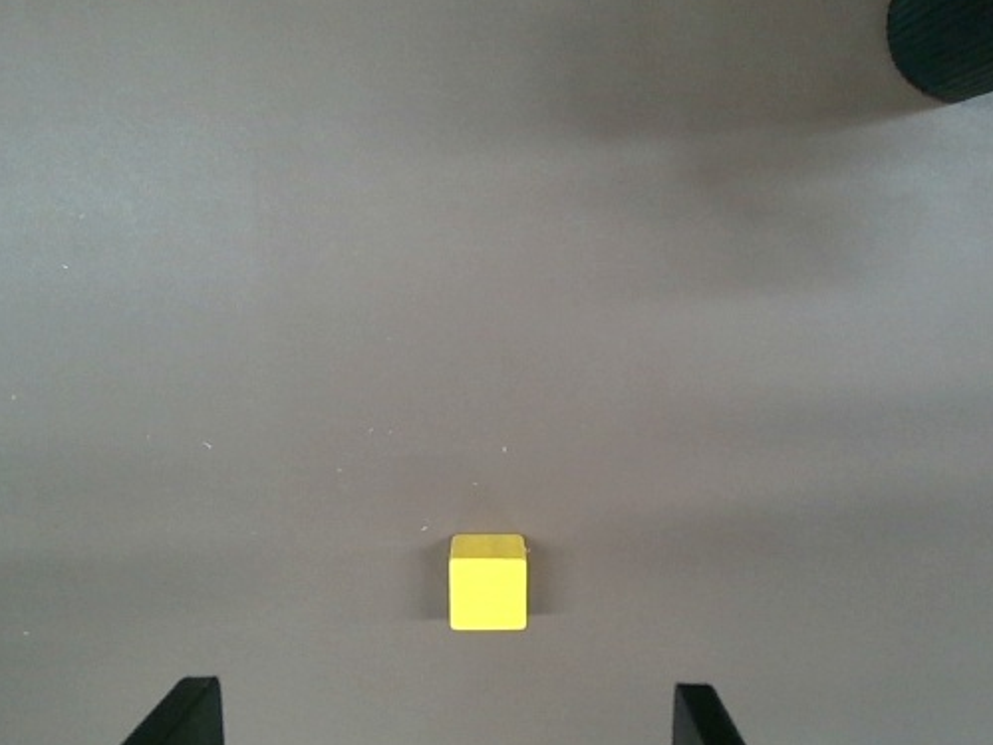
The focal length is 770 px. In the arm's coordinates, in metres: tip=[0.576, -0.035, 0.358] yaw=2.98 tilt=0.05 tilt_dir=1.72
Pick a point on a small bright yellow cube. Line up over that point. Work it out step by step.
Small bright yellow cube: pixel (485, 563)
Going straight down, the gripper lands at: (476, 424)
Gap right in the picture ≈ 0.005 m
Gap up in the picture ≈ -0.081 m
Picture right, in the arm's axes = (cos(yaw), sin(yaw)) = (cos(2.98), sin(2.98)) = (-0.987, 0.161)
Picture up, in the arm's axes = (-sin(yaw), cos(yaw)) = (-0.161, -0.987)
Move = gap right * picture right + gap up * picture up = 0.005 * (-0.987, 0.161) + (-0.081) * (-0.161, -0.987) = (0.008, 0.081) m
Goal = tip + move = (0.576, -0.035) + (0.008, 0.081) = (0.584, 0.046) m
Length of the move = sqrt(0.008^2 + 0.081^2) = 0.081 m
Lined up to begin with (within 0.02 m)? 0.081 >= 0.02, so no
